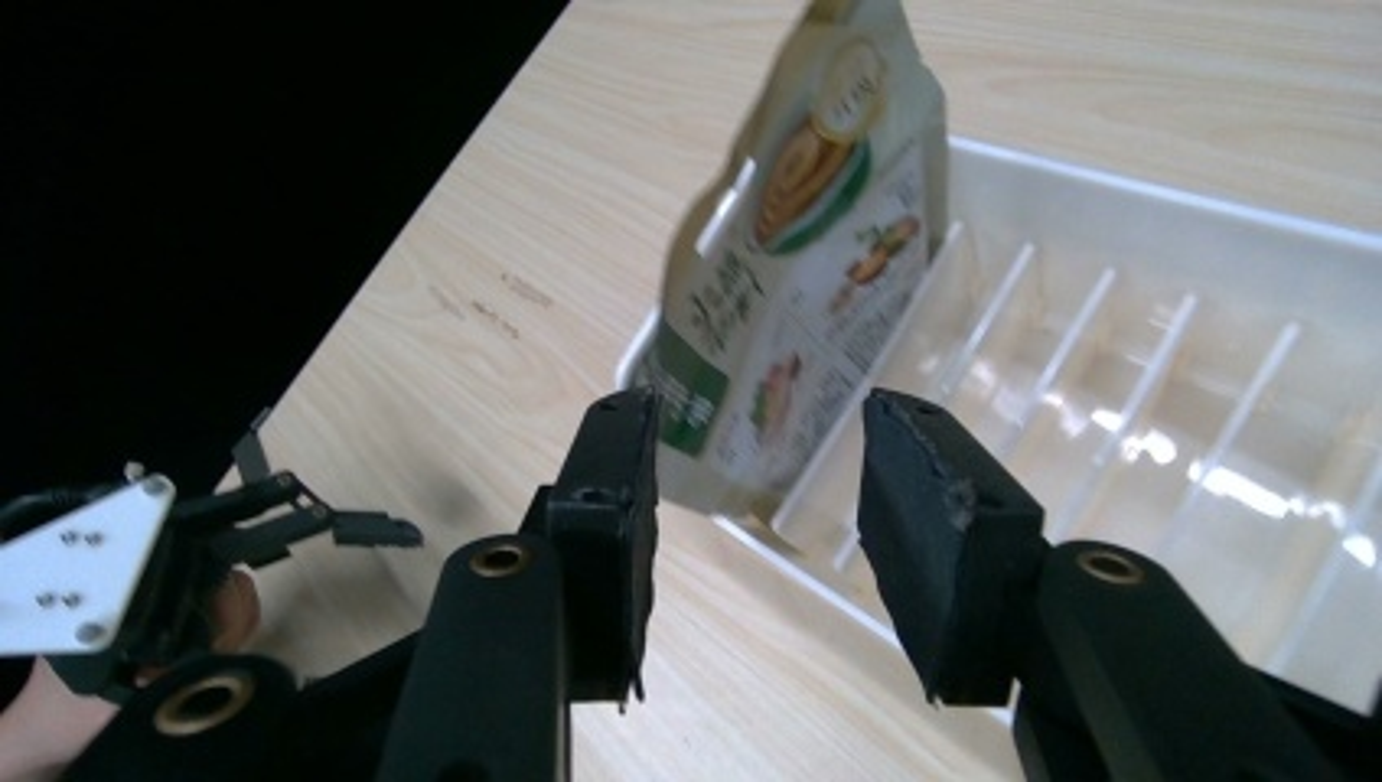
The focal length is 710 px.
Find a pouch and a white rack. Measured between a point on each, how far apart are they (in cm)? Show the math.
Pouch: at (800, 265), depth ~ 18.4 cm
White rack: at (1178, 213), depth ~ 18.5 cm
Difference in the image plane ~ 10.1 cm
Depth difference = 18.5 - 18.4 = 0.1 cm
Straight-line distance = sqrt(difference in the image plane**2 + depth difference**2) = sqrt(10.1**2 + 0.1**2) = 10.1 cm
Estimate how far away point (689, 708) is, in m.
0.288
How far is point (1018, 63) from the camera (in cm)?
32.3
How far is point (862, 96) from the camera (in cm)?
16.5
